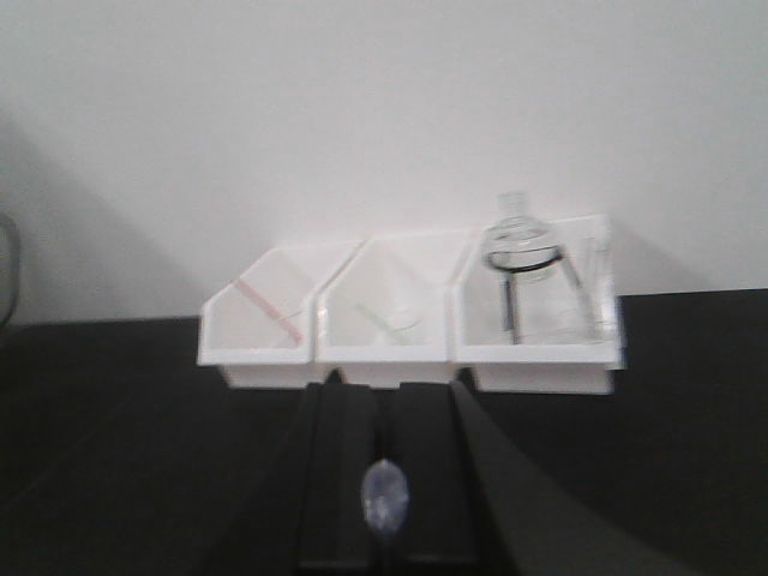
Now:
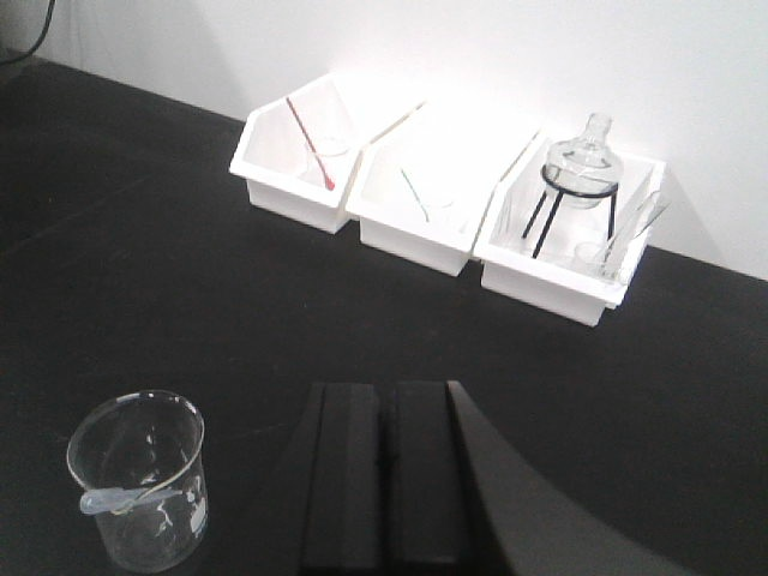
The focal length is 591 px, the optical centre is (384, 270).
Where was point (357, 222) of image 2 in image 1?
[337, 371]
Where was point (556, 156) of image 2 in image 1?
[491, 242]
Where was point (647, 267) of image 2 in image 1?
[634, 316]
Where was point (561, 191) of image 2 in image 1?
[512, 272]
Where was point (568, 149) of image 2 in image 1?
[500, 232]
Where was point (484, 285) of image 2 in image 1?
[484, 389]
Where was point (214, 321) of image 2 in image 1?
[208, 522]
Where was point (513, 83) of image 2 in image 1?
[439, 194]
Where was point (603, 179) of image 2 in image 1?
[544, 247]
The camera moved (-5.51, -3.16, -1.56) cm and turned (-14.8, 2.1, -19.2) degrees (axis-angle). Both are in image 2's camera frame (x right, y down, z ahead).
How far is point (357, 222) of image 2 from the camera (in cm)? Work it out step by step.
Match in image 1: (337, 371)
Lens distortion: small
Without the rotation = (337, 371) rotated by (14.8, -2.1, 19.2) degrees = (311, 195)
Disparity in x = 311 - 357 = -46 px
Pixels from centre = 311 - 384 = -73 px
Depth = (focal length × move right - pixels from centre × move ahead) / disparity = (591 × (-5.51) - (-73) × (-1.56)) / (-46) = (-3256.41 - 113.88) / (-46) = -3370.29 / (-46) = 73.3 cm
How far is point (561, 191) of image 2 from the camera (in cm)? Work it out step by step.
Match in image 1: (512, 272)
Lens distortion: small
Without the rotation = (512, 272) rotated by (14.8, -2.1, 19.2) degrees = (510, 159)
Disparity in x = 510 - 561 = -51 px
Pixels from centre = 510 - 384 = 126 px
Depth = (focal length × move right - pixels from centre × move ahead) / disparity = (591 × (-5.51) - 126 × (-1.56)) / (-51) = (-3256.41 - (-196.56)) / (-51) = -3059.85 / (-51) = 60.0 cm
